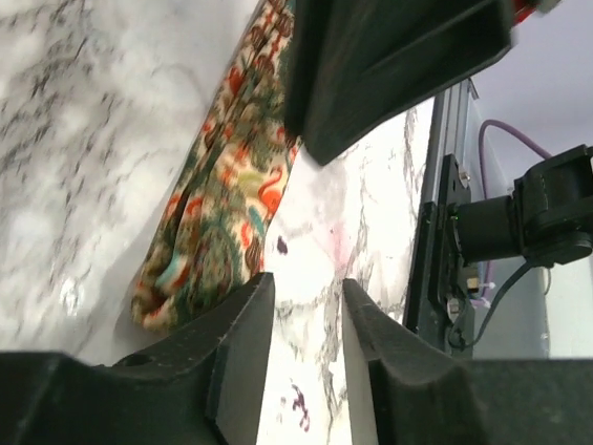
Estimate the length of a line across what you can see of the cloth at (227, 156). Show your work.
Physical size ≈ 4.4 cm
Endpoints: (194, 143), (286, 181)
Size in the image = √((286 - 194)² + (181 - 143)²) = 100 px
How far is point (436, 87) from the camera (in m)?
0.145
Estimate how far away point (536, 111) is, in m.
0.625
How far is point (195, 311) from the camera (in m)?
0.143
